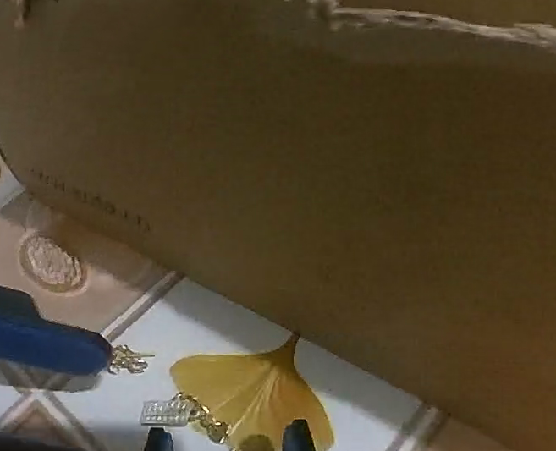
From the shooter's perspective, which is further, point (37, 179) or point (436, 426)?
point (37, 179)

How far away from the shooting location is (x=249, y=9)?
0.082 metres

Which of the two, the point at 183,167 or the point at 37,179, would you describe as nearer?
the point at 183,167

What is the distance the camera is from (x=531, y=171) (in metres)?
0.073

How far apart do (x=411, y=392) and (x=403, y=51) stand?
0.331 ft

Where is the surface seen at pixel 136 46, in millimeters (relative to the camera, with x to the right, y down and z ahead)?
(-29, -39, 103)

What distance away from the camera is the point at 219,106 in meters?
0.104

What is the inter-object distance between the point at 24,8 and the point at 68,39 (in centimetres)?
1.6

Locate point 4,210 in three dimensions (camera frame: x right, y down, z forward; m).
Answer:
(-0.122, -0.011, 0.212)

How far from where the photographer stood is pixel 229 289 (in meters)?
0.163

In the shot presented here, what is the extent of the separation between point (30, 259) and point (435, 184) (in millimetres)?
161

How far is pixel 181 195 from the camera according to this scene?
13.8 cm

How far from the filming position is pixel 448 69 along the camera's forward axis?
70 mm

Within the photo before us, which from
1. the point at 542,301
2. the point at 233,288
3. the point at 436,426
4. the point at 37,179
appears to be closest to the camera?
the point at 542,301

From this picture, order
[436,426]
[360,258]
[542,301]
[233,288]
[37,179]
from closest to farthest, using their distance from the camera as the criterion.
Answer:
[542,301]
[360,258]
[436,426]
[233,288]
[37,179]

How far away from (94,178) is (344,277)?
0.296 feet

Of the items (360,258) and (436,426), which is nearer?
(360,258)

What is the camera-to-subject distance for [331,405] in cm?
14.1

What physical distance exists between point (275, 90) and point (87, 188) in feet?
0.339

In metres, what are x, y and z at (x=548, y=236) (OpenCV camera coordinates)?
(0.045, 0.000, 0.078)

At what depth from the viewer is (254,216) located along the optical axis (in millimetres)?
126

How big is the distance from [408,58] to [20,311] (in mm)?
106

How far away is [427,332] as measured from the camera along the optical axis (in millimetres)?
117
